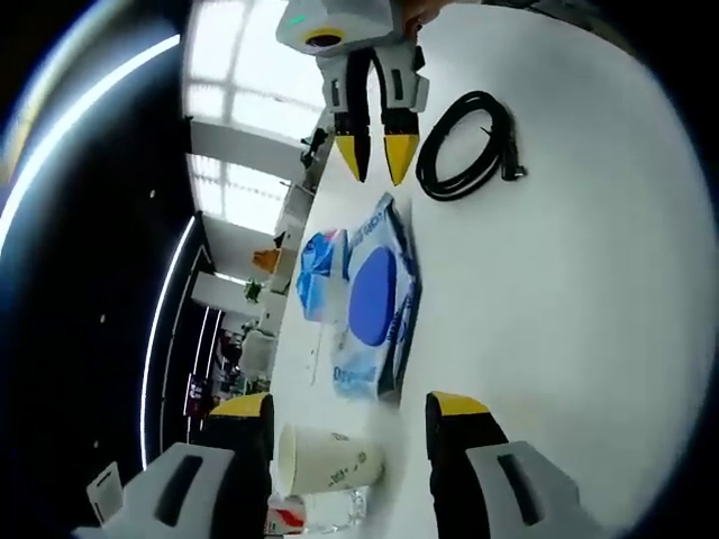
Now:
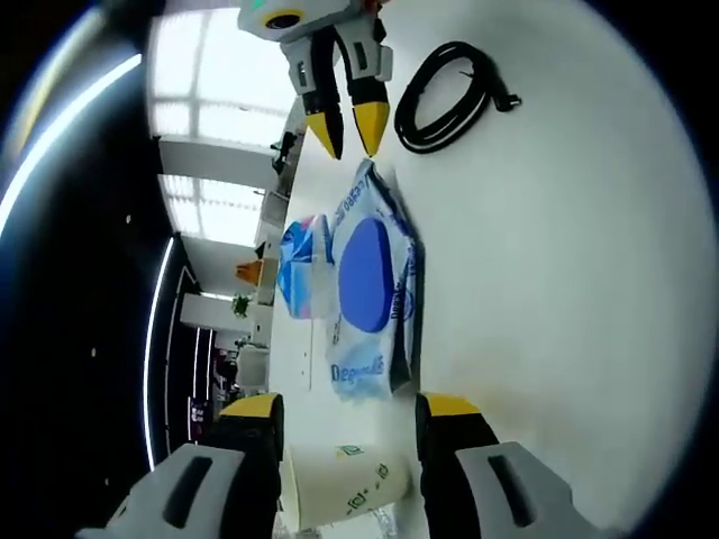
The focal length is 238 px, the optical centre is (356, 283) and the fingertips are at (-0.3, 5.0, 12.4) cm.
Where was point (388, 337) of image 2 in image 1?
[382, 354]
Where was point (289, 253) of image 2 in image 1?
[309, 262]
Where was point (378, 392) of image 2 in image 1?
[368, 395]
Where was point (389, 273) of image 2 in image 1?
[392, 300]
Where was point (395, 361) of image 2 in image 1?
[384, 374]
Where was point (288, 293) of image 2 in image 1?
[305, 298]
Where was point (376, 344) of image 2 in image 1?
[373, 356]
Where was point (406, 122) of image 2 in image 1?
[426, 169]
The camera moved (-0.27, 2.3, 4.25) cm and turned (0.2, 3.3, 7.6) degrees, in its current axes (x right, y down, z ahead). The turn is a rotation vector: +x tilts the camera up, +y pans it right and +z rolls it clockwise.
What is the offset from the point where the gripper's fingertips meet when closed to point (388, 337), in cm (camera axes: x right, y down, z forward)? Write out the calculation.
In image 1: (382, 354)
Lens distortion: too large to triangulate
Depth ≈ 16.7 cm
Right of the camera = (x − centre x) × depth ÷ focal length = (388 − 356) × 16.7 ÷ 238 = 2.2 cm
Down from the camera = (y − centre y) × depth ÷ focal length = (337 − 283) × 16.7 ÷ 238 = 3.8 cm
Offset = (right, down, depth) − fingertips = (2.2, 3.8, 16.7) − (-0.3, 5.0, 12.4) = (2.5, -1.2, 4.3) cm
Between the fingers? no
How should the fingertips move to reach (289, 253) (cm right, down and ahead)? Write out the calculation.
In image 1: (309, 262)
Lens distortion: too large to triangulate
Depth ≈ 32.8 cm
Right of the camera ≈ -9.6 cm
Down from the camera ≈ -4.3 cm
Offset = (right, down, depth) − fingertips = (-9.6, -4.3, 32.8) − (-0.3, 5.0, 12.4) = (-9.3, -9.3, 20.4) cm
Between the fingers? no
